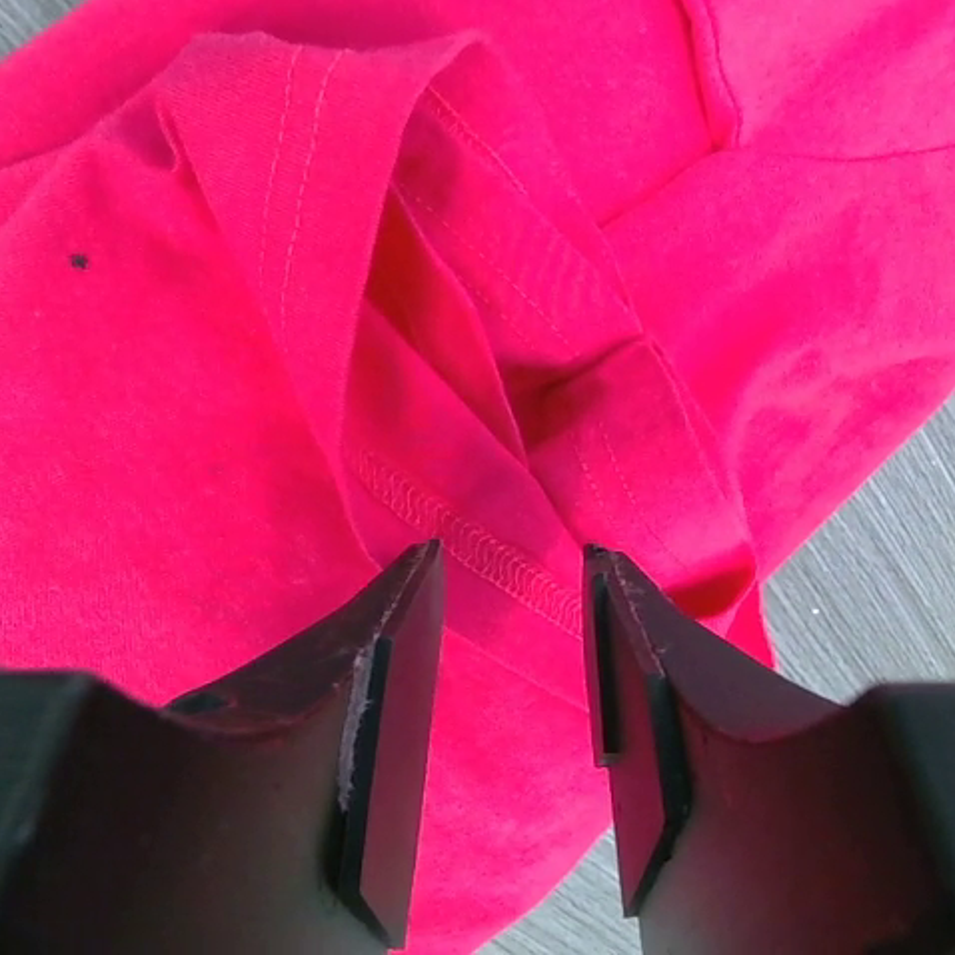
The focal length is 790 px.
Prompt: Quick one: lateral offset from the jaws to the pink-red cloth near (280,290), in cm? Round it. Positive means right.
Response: -4

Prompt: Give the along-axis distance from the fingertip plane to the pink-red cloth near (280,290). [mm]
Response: 21

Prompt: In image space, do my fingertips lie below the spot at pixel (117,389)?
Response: yes

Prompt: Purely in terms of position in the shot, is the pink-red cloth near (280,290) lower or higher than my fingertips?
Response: higher

